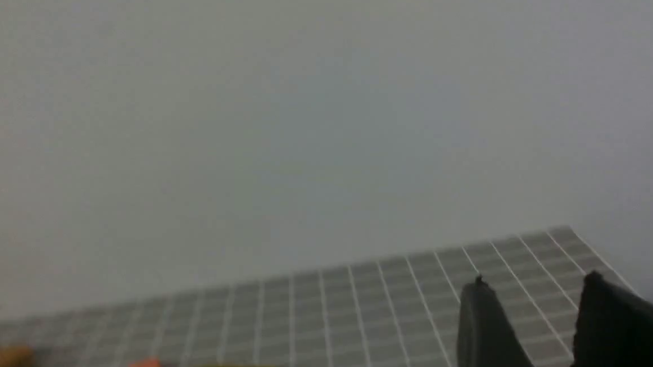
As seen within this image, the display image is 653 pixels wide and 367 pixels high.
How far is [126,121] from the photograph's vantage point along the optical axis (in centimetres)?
66.7

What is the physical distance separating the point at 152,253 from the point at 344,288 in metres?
0.28

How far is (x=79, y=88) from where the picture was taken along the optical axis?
648 mm

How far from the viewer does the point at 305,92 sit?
26.06 inches

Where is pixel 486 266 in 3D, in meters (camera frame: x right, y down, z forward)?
(0.227, 0.118, 0.724)

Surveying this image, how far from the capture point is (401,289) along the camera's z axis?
70.7 centimetres

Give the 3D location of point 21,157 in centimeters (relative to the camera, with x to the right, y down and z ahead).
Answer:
(-39.7, -3.3, 68.0)

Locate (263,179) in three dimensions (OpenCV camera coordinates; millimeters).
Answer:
(-87, -6, 709)

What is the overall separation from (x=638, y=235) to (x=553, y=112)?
262 mm

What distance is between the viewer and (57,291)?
76.6 cm

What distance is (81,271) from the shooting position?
754 millimetres

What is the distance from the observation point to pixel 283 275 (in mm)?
784

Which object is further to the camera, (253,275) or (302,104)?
(253,275)

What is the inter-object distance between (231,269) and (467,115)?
405 millimetres

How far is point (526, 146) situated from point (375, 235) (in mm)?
246

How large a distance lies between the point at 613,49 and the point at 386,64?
0.29 m

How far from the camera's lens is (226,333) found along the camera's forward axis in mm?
678

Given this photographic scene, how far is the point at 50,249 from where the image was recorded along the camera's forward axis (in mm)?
736

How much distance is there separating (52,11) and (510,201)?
0.65m

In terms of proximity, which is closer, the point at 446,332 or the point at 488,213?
the point at 446,332

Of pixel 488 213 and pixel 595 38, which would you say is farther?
pixel 488 213
